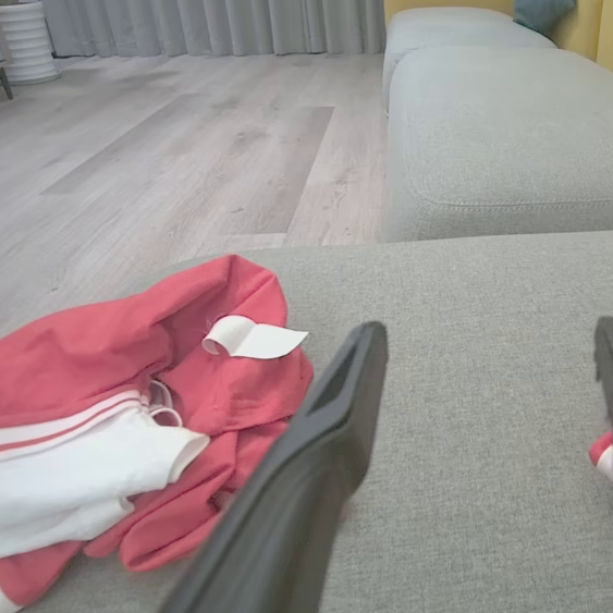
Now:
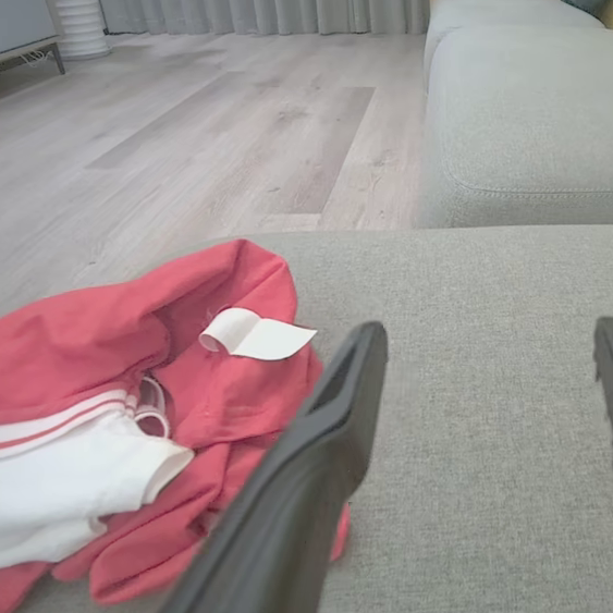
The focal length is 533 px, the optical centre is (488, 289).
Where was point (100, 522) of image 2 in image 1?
[129, 501]
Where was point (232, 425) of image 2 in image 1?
[238, 416]
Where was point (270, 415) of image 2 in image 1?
[271, 407]
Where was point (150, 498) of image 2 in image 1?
[175, 477]
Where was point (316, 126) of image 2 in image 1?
[276, 147]
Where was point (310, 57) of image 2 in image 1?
[267, 77]
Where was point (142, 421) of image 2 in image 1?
[157, 416]
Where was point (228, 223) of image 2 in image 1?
[192, 245]
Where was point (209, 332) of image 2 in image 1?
[211, 337]
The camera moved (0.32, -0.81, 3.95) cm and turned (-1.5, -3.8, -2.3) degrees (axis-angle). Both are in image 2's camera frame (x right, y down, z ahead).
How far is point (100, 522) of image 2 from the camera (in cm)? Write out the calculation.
Match in image 1: (129, 501)
Lens distortion: too large to triangulate
Estimated depth ≈ 19.0 cm
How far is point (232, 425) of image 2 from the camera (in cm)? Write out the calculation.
Match in image 1: (238, 416)
Lens distortion: small
With the camera's turn undone = (238, 416) rotated by (1.5, 3.8, 2.3) degrees = (277, 389)
Shift in x = 277 - 232 = 45 px
Pixels from centre = 277 - 488 = -211 px
Depth = (focal length * move right - pixels from centre * move ahead) / shift = (533 * 0.32 - (-211) * 3.95) / 45 = (170.56 - (-833.45)) / 45 = 1004.01 / 45 = 22.3 cm
